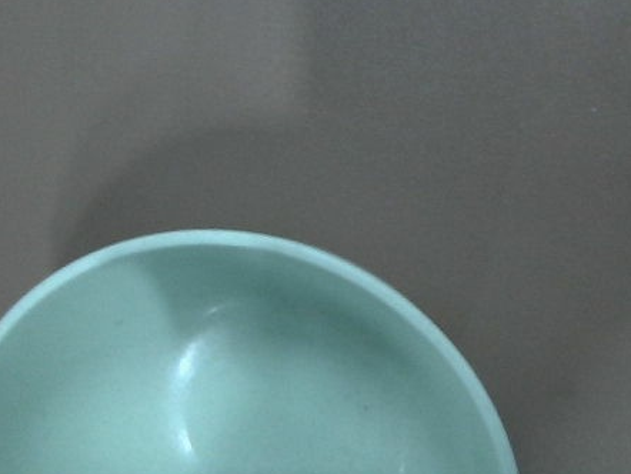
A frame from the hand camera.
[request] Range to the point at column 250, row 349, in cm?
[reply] 19.3 cm.
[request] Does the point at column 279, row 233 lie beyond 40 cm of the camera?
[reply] No.
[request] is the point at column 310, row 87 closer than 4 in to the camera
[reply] No.
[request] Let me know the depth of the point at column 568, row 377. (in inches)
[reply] 7.5 in.
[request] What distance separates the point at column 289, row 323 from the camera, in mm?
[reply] 189 mm.
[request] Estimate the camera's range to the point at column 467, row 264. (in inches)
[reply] 7.5 in.
